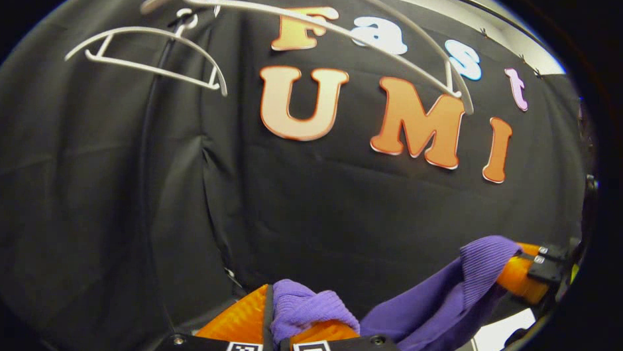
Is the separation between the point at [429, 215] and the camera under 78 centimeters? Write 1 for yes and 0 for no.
1
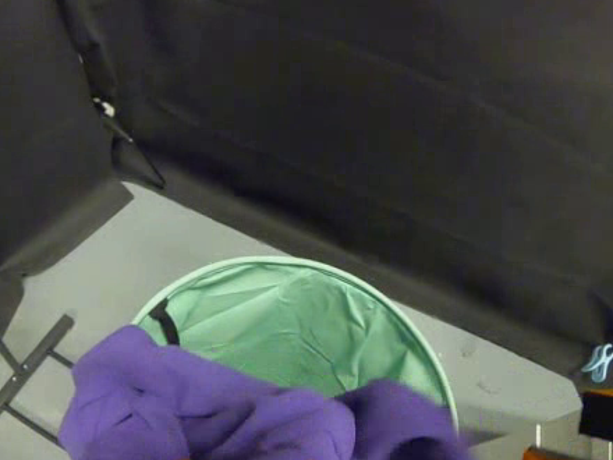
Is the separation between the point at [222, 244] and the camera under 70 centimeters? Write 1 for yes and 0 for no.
0
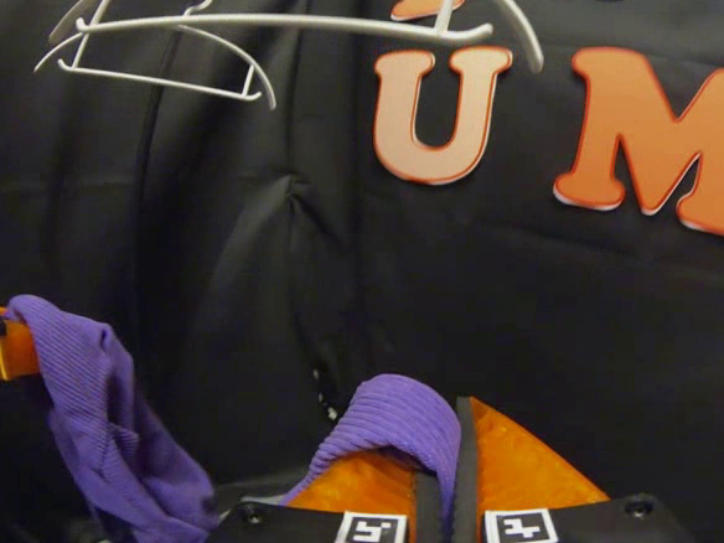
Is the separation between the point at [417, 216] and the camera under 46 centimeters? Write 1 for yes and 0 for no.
0
